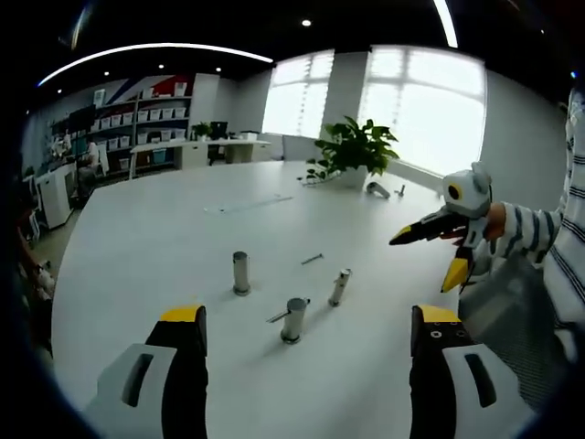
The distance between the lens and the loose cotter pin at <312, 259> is 0.364 metres.
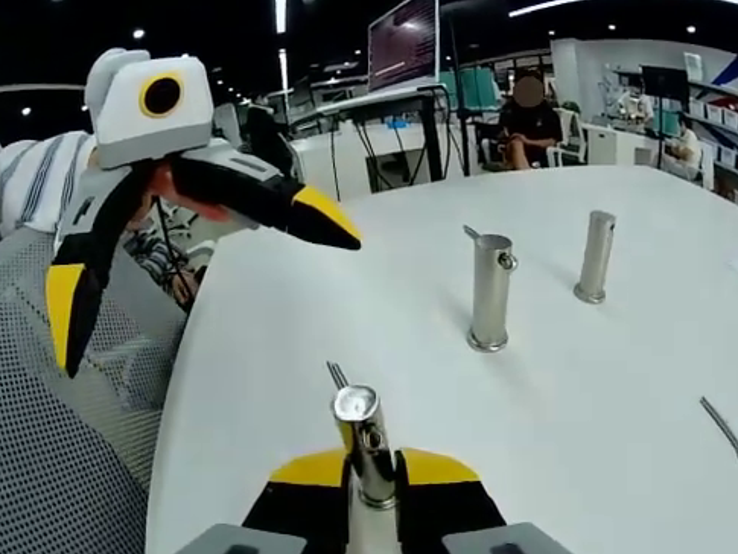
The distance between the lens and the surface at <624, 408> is 0.118 metres.
